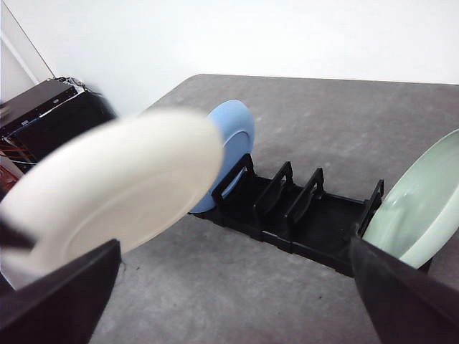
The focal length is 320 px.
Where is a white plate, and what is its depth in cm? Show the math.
Pixel: (125, 179)
Opposite edges: (25, 232), (220, 135)
Size in the image = sqrt((220 - 25)**2 + (232 - 135)**2) = 218 px
True size ~ 19.6 cm
Depth = focal length * true size / size in the image = 320 * 19.6 / 218 = 28.8 cm
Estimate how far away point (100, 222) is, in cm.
29.7
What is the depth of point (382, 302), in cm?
9.2
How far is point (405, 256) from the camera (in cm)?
27.9
